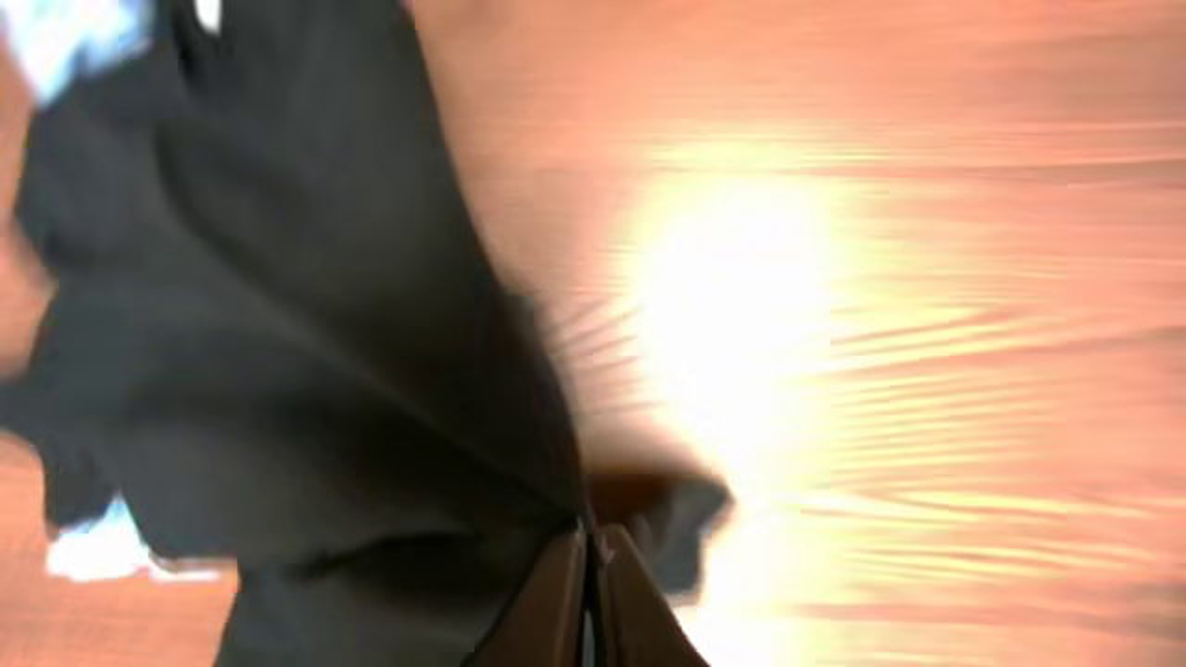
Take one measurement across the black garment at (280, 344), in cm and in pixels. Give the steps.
Physical size ≈ 30.5 cm
Edges: (35, 444), (487, 261)
Apparent size = √((487 − 35)² + (444 − 261)²) = 488 px
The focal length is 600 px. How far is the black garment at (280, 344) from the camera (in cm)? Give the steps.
Distance = focal length × physical size ÷ apparent size = 600 × 30.5 ÷ 488 = 37.5 cm
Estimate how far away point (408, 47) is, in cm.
37.8
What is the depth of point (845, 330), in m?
0.383
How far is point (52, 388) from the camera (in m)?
0.374
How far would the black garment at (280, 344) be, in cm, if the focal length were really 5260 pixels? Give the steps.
Distance = focal length × physical size ÷ apparent size = 5260 × 30.5 ÷ 488 = 328.8 cm
